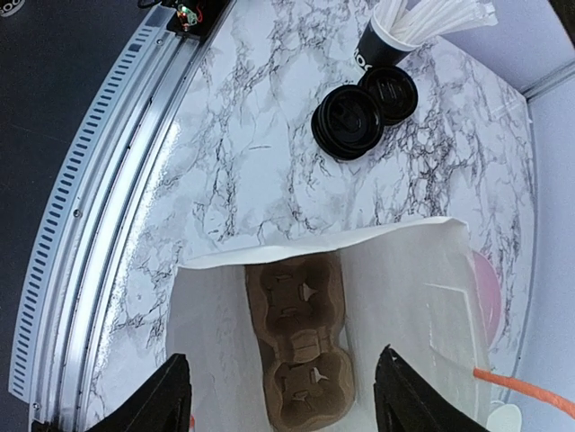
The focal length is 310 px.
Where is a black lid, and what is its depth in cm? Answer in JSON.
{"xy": [346, 121], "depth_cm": 38.8}
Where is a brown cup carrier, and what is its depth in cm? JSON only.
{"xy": [294, 292], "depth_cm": 35.9}
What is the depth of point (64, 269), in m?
0.317
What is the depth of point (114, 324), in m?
0.319
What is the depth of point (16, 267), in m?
0.301
